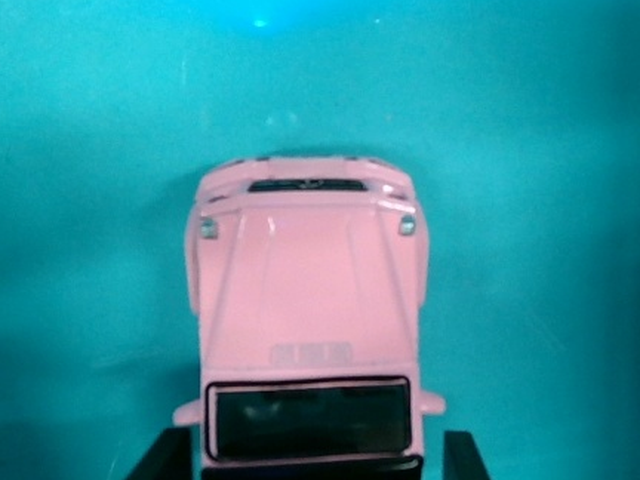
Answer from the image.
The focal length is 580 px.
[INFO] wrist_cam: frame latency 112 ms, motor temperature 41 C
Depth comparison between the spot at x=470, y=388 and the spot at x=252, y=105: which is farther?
the spot at x=470, y=388
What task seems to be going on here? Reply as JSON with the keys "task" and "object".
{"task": "gripping or placing", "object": "pink toy car"}
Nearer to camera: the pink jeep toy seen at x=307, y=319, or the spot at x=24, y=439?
the pink jeep toy seen at x=307, y=319
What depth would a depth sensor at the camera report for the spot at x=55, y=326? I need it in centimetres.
approximately 15.1 centimetres
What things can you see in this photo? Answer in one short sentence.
A pink toy car, two dark gripper fingers and a teal surface with a bright blue patch at the top.
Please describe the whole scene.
A pink toy car with a dark windscreen sits on a teal surface, seen from above with its front toward the top of the picture. Two dark gripper fingers reach in from the bottom edge, one on each side of the car. There is a bright blue patch at the top of the view.
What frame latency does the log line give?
112 ms
